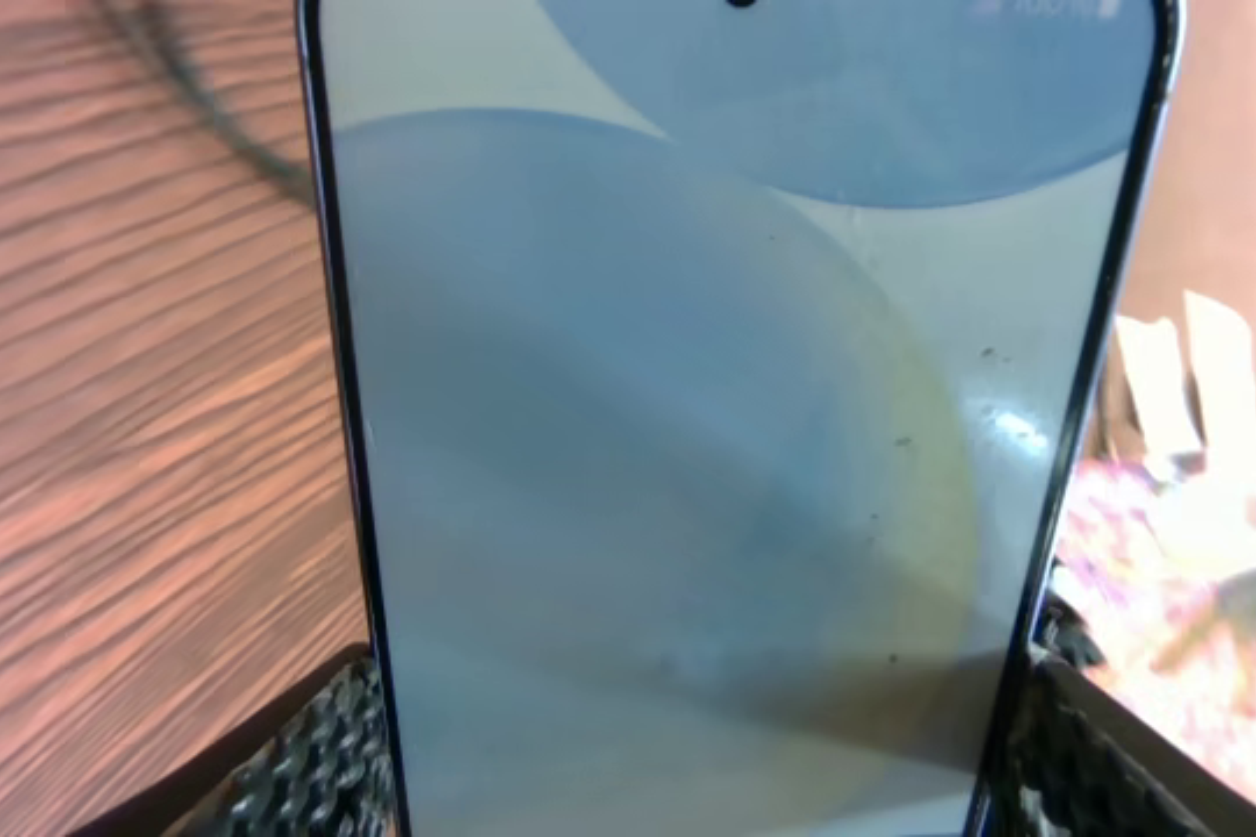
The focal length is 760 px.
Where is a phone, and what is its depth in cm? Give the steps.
Position in the image: (724, 229)
Opposite edges: (345, 418), (1082, 418)
Size in the image = 1082 - 345 = 737 px
True size ≈ 7.7 cm
Distance = focal length · true size / size in the image = 760 · 7.7 / 737 = 7.9 cm
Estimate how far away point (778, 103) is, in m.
0.069
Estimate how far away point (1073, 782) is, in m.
0.071
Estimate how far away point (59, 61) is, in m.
0.208
